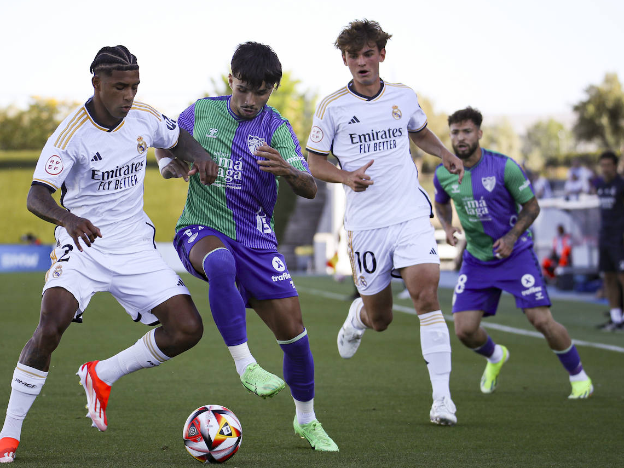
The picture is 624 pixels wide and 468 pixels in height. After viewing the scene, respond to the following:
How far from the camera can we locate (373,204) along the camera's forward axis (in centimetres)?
634

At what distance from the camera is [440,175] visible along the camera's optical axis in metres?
7.66

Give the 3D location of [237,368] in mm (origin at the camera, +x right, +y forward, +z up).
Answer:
(-420, 4955, -760)

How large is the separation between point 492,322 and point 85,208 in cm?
1039

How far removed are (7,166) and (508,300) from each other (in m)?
36.8

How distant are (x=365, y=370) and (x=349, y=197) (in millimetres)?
2683

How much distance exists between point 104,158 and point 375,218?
7.26 ft

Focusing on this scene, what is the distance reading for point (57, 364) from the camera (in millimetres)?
8771

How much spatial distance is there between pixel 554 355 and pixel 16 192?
4385cm

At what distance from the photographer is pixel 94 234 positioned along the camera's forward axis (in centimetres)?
429

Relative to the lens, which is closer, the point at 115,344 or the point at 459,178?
the point at 459,178

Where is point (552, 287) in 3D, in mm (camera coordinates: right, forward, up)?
(6510, 23932, -1441)

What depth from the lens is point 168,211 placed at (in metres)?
48.6

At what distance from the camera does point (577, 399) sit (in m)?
7.01

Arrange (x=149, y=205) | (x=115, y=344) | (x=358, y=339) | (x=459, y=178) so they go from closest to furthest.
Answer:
(x=459, y=178), (x=358, y=339), (x=115, y=344), (x=149, y=205)

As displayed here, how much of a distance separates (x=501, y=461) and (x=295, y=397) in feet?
4.11

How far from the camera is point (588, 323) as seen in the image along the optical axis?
14.0 meters

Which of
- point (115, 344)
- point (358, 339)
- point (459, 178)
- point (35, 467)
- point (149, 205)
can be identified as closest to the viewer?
point (35, 467)

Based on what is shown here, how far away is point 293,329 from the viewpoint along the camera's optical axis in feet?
16.7

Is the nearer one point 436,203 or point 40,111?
point 436,203

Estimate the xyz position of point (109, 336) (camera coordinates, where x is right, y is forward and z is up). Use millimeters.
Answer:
(-2672, 11488, -1349)

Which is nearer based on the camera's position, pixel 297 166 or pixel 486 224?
pixel 297 166

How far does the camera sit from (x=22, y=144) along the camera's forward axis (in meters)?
50.2
